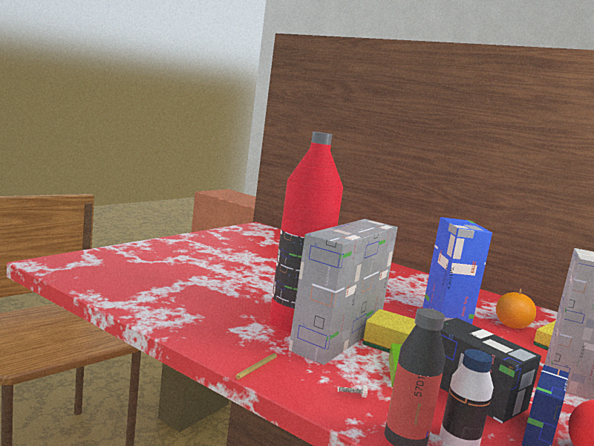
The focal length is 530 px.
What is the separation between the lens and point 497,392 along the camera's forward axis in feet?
2.176

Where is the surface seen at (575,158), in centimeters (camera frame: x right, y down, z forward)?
(55.8, -12.9, 106.8)

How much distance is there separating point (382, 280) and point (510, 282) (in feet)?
1.460

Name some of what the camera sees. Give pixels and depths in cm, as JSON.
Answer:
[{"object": "bolt", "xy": [361, 390], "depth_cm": 67.6}, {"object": "box", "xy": [546, 407], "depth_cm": 60.1}]

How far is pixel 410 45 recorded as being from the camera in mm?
1236

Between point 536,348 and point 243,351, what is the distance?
508mm

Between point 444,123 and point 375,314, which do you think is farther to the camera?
point 444,123

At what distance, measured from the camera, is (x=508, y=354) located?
0.675 meters

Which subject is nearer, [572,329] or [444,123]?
[572,329]

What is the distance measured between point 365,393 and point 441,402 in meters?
0.104

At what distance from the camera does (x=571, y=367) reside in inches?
29.77

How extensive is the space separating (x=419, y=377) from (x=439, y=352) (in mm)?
33

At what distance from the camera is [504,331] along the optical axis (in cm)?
97.0

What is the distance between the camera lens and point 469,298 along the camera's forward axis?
3.080ft

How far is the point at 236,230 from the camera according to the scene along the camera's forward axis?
1430 mm

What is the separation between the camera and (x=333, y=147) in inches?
54.44

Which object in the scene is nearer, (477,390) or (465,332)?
(477,390)

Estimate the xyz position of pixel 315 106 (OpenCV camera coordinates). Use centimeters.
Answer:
(5.0, -30.5, 139.9)
